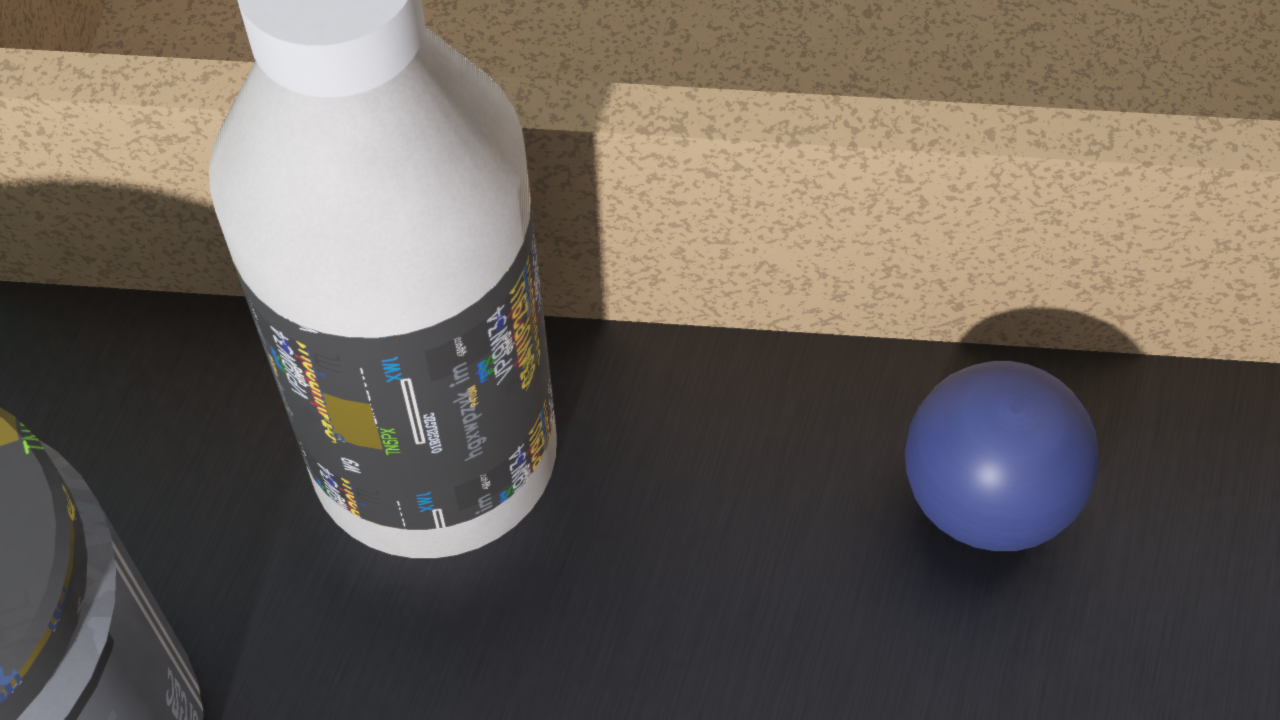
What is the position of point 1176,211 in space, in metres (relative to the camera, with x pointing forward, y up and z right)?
(0.407, 0.033, 0.118)

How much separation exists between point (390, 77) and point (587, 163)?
102mm

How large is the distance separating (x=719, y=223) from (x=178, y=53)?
0.573 ft

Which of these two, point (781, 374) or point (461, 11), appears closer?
point (781, 374)

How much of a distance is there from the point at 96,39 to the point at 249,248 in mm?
201

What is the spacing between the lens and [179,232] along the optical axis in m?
0.45

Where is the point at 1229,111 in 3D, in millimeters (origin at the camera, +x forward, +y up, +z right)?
(492, 66, 156)

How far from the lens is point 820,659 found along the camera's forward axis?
417mm

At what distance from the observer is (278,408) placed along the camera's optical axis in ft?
1.49

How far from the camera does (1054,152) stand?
0.40 meters

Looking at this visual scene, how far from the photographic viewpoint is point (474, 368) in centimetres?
37.0

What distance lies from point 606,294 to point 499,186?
116 mm

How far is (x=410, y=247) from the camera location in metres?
0.33

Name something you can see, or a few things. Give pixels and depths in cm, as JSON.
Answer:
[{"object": "bottle", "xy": [390, 271], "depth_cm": 33.4}]

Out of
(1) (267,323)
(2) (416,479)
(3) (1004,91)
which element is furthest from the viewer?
(3) (1004,91)

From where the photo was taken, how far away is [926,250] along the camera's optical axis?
42.8cm

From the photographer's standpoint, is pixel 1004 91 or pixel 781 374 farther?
pixel 1004 91

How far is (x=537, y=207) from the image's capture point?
1.398 feet
